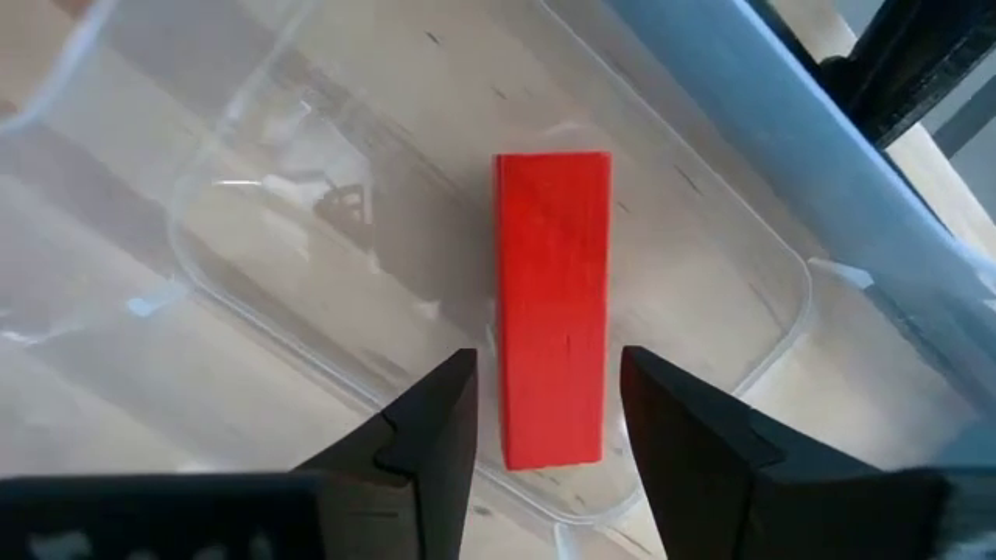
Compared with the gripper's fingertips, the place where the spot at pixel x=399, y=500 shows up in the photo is lower.
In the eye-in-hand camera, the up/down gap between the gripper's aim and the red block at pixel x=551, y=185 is 3.4 centimetres up.
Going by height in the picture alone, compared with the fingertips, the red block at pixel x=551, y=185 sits higher.
